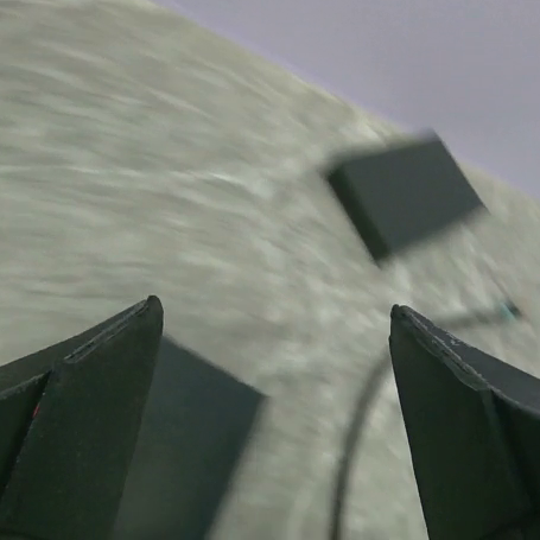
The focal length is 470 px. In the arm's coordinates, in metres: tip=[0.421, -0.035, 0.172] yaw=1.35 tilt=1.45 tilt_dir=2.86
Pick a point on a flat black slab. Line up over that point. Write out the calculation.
Flat black slab: pixel (194, 446)
Going straight down, the gripper lands at: (166, 403)
Gap right in the image ≈ 0.018 m
Gap up in the image ≈ -0.020 m
Image right, in the arm's axes = (cos(yaw), sin(yaw)) = (cos(1.35), sin(1.35)) = (0.219, 0.976)
Image up, in the arm's axes = (-sin(yaw), cos(yaw)) = (-0.976, 0.219)
Move = gap right × image right + gap up × image up = 0.018 × (0.219, 0.976) + (-0.020) × (-0.976, 0.219) = (0.023, 0.013) m
Goal = tip + move = (0.421, -0.035) + (0.023, 0.013) = (0.444, -0.022) m
Distance to move = √(0.023² + 0.013²) = 0.026 m
Lined up already (within 0.02 m)? 0.026 ≥ 0.02, so no
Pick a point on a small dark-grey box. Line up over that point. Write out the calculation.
Small dark-grey box: pixel (404, 195)
Going straight down, the gripper lands at: (166, 403)
Gap right in the image ≈ 0.180 m
Gap up in the image ≈ 0.207 m
Image right, in the arm's axes = (cos(yaw), sin(yaw)) = (cos(1.35), sin(1.35)) = (0.219, 0.976)
Image up, in the arm's axes = (-sin(yaw), cos(yaw)) = (-0.976, 0.219)
Move = gap right × image right + gap up × image up = 0.180 × (0.219, 0.976) + 0.207 × (-0.976, 0.219) = (-0.163, 0.221) m
Goal = tip + move = (0.421, -0.035) + (-0.163, 0.221) = (0.258, 0.186) m
Distance to move = √((-0.163)² + 0.221²) = 0.275 m
Lined up already (within 0.02 m)? 0.275 ≥ 0.02, so no
